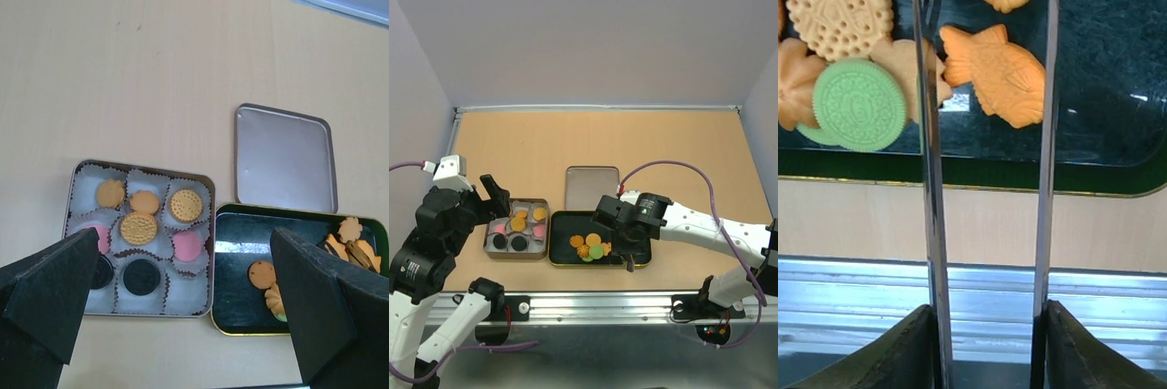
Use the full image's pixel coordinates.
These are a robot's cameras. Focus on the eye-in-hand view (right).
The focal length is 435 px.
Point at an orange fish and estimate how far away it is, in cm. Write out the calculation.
Location: (994, 74)
Endpoints: (947, 80), (1045, 74)
Size in pixels = sqrt((1045 - 947)**2 + (80 - 74)**2) = 98 px
Actual size ~ 4.7 cm
Distance from the camera = focal length * actual size / size in pixels = 435 * 4.7 / 98 = 20.9 cm
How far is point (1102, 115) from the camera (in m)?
0.226
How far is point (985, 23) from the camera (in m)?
0.202
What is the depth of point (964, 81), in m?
0.208
